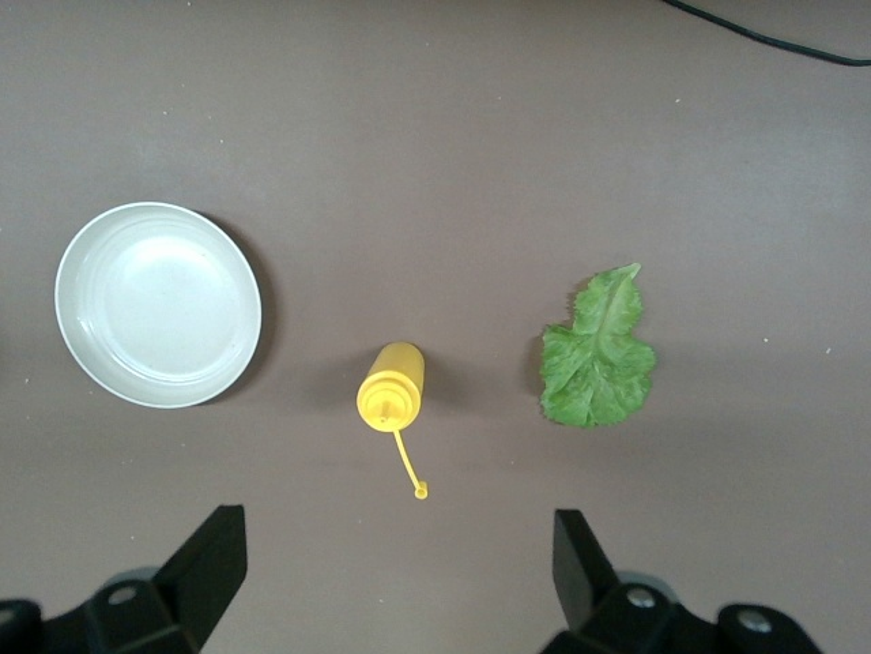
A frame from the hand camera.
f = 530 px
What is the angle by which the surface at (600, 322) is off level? roughly 14 deg
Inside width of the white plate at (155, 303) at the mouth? roughly 18.8cm
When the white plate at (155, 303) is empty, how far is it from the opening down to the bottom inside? roughly 2.0cm
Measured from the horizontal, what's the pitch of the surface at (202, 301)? roughly 1 deg
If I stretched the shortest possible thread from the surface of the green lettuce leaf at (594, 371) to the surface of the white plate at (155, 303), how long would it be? roughly 27.5cm
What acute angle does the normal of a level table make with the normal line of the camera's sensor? roughly 9 deg
